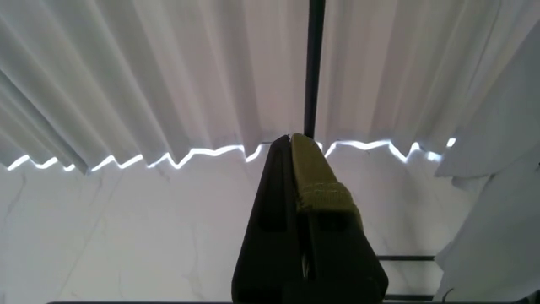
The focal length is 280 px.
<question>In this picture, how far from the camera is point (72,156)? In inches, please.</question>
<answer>58 inches</answer>
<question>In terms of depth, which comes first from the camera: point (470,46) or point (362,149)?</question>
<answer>point (470,46)</answer>
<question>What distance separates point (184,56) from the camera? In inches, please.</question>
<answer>45 inches</answer>
